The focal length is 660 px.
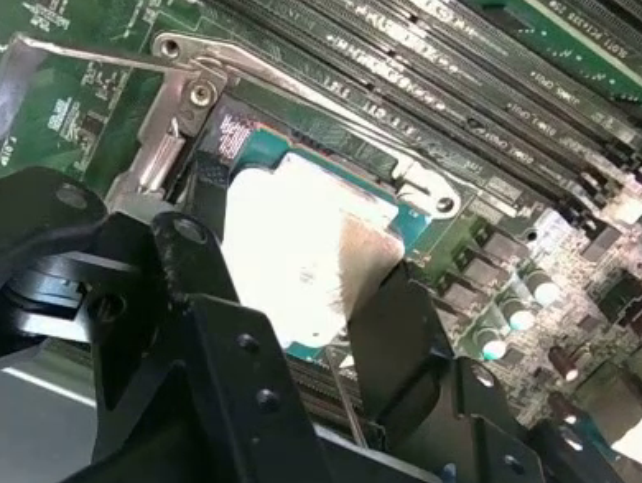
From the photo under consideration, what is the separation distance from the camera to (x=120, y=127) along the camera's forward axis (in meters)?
0.18

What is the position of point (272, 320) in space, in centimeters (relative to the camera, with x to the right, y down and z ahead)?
(-1.2, 1.9, 15.5)

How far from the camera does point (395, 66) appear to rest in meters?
0.18

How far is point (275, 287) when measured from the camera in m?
0.15

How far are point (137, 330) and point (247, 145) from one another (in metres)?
0.05

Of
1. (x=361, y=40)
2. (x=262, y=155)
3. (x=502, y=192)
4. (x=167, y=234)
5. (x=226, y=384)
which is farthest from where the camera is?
(x=502, y=192)

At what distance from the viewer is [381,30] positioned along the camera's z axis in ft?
0.59

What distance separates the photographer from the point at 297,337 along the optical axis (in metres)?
0.16

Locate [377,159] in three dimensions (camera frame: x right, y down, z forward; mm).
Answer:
(16, -24, 197)

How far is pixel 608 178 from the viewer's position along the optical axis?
19.8cm

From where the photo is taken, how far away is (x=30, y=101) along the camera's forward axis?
0.585 ft

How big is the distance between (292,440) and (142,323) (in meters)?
0.04

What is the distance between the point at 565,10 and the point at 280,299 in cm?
11.0

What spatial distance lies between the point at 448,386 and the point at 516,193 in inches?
4.19

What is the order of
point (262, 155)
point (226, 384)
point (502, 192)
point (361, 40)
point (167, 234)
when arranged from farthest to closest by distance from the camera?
point (502, 192) → point (361, 40) → point (262, 155) → point (167, 234) → point (226, 384)

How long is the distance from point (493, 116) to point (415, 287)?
0.244ft

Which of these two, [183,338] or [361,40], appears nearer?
[183,338]

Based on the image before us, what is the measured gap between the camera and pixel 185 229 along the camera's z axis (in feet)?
0.36

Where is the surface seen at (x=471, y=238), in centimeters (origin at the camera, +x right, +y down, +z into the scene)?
(4.7, -0.1, 21.4)

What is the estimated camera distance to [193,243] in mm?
108

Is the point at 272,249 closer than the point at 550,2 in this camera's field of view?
Yes

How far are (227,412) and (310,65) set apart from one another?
13.0cm

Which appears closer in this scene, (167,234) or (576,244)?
(167,234)
